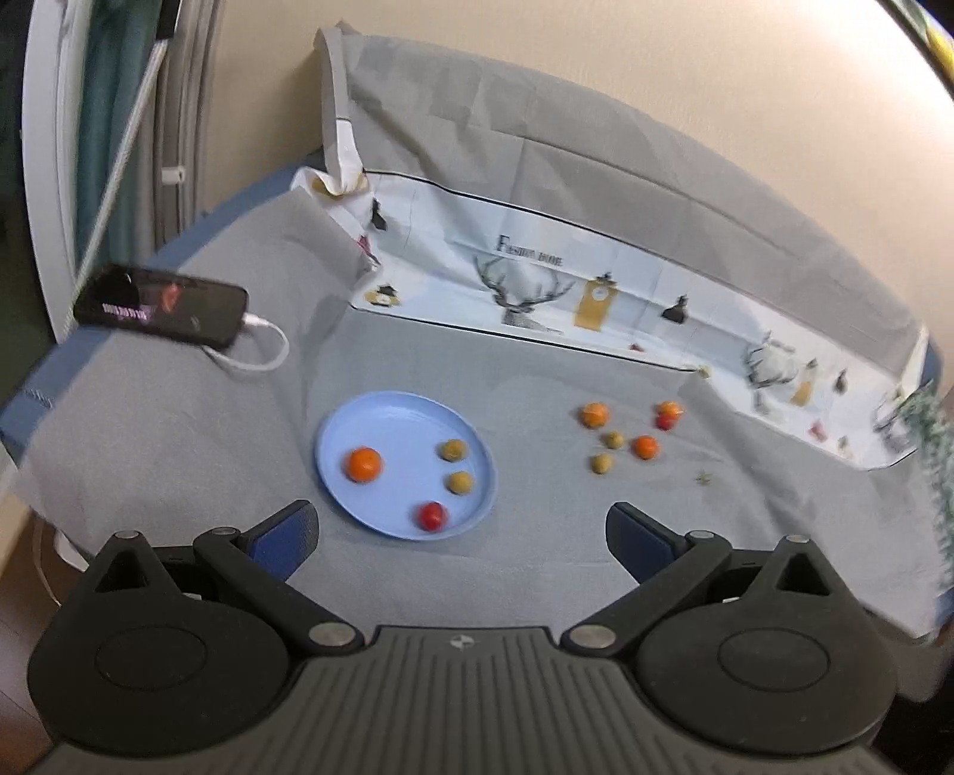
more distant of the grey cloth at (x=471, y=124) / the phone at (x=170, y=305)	grey cloth
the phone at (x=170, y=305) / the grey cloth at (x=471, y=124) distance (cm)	56
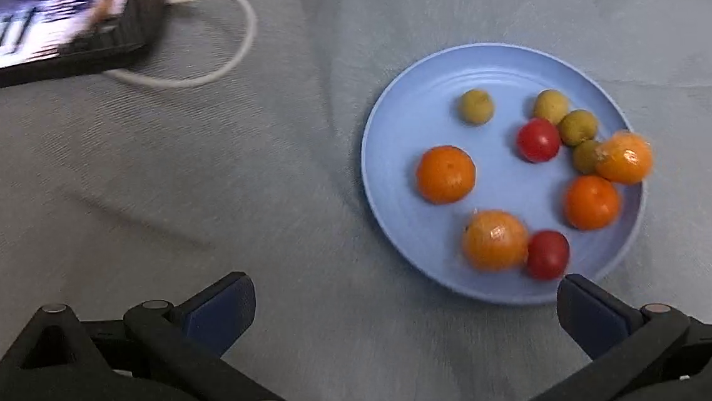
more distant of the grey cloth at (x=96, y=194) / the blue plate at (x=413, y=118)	blue plate
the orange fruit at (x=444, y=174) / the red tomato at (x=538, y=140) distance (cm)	7
